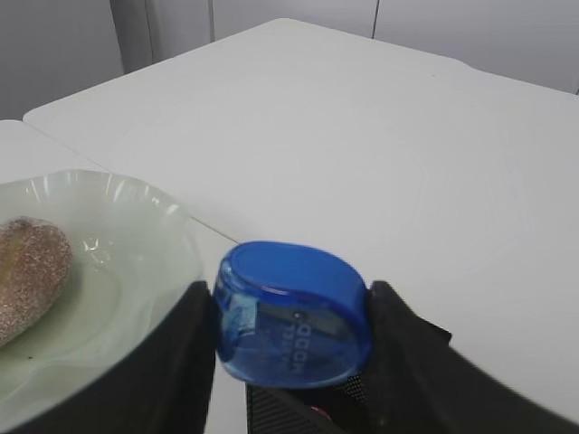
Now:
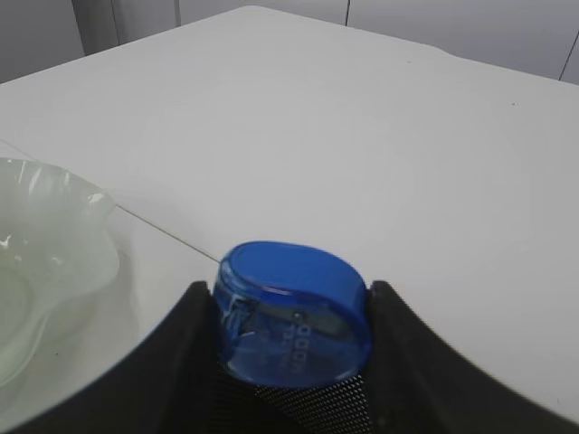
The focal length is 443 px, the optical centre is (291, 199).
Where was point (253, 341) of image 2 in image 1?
moved
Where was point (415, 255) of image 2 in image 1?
[442, 258]
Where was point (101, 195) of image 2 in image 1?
[177, 206]
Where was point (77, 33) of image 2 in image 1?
[113, 41]
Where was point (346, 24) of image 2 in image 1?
[373, 37]
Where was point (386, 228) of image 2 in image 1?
[416, 234]
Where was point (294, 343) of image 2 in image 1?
moved
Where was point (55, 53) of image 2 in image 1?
[93, 61]
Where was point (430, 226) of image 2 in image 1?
[455, 233]
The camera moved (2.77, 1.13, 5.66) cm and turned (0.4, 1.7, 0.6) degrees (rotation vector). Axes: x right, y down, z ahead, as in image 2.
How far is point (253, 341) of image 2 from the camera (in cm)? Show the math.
Match in image 1: it moved, so can't triangulate
Estimated depth: about 10.9 cm
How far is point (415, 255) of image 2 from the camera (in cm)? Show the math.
Match in image 1: (442, 258)
Lens distortion: small
With the camera's turn undone = (442, 258) rotated by (-0.4, -1.7, -0.6) degrees = (428, 259)
Disparity in x = 428 - 415 = 13 px
Pixels from centre = 428 - 291 = 137 px
Depth = (focal length * move right - pixels from centre * move ahead) / disparity = (443 * 2.77 - 137 * 5.66) / 13 = (1227.11 - 775.42) / 13 = 451.69 / 13 = 34.7 cm
